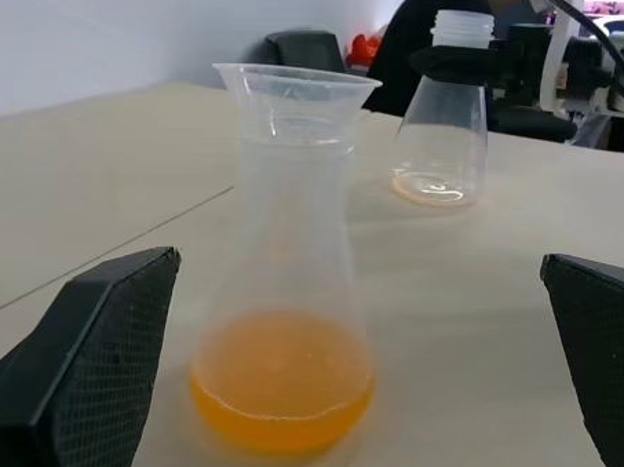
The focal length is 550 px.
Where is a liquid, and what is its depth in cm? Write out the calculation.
Position in the image: (277, 404)
Opposite edges: (190, 382), (372, 382)
Size in the image = 372 - 190 = 182 px
True size: about 8.0 cm
Distance from the camera = focal length * true size / size in the image = 550 * 8.0 / 182 = 24.2 cm
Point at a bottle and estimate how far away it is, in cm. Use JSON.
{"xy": [446, 174], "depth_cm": 47.4}
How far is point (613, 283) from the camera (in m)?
0.079
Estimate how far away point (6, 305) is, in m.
0.310
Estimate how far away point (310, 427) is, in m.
0.223
